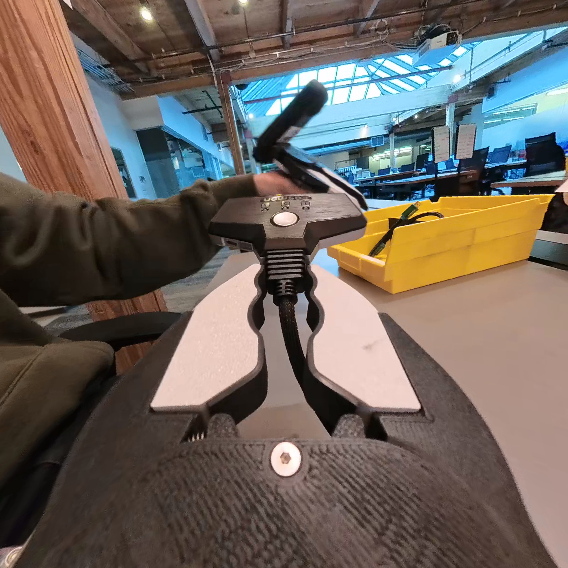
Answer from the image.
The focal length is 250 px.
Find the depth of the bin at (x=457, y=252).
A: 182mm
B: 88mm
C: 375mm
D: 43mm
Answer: C
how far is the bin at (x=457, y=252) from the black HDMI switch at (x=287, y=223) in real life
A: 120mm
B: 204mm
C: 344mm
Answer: C
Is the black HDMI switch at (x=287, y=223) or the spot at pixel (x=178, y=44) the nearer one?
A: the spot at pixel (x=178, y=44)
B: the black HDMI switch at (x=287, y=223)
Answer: B
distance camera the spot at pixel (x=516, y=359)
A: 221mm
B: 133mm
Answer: A
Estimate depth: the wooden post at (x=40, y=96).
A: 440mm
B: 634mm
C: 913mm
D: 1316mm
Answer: B
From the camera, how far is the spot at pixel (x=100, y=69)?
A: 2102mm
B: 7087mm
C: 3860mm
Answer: C
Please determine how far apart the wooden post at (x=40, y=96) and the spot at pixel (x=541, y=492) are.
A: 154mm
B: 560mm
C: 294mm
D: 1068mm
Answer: D
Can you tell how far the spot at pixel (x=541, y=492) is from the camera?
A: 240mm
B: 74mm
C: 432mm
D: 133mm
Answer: D
